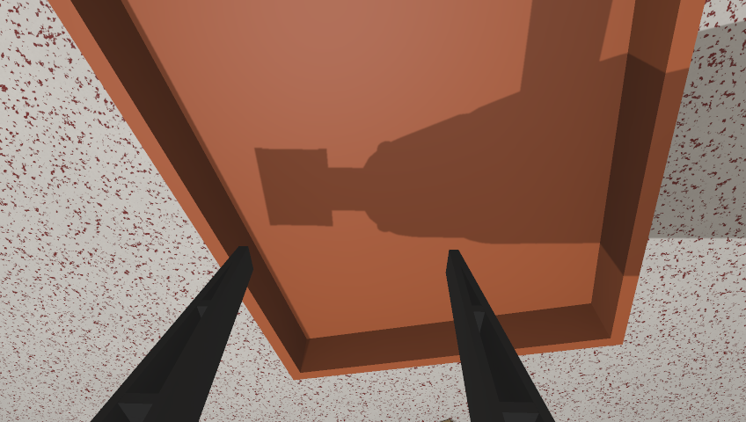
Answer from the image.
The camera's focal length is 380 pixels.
[request] I need to center on the tray at (406,157). Shift left or right? Tell me briefly.
[reply] Looks like right.
[request] How far are the fingers' ends from pixel (716,221)? Answer in a sentence.
[reply] That's about 0.151 m.
[request] Check the distance from my fingertips to pixel (312,386). Tell me briefly.
[reply] approx 0.148 m
[request] How far does the hand have to reach forward to get level with the tray at (406,157)? Tell me briefly.
[reply] Approximately 0.030 m.
[request] how much left or right till im lined up with pixel (193,7)
Tell me briefly.
[reply] Close to 0.045 m to the left.
[request] Camera distance of pixel (193,7)? Tell me briefly.
[reply] 0.111 m or so.
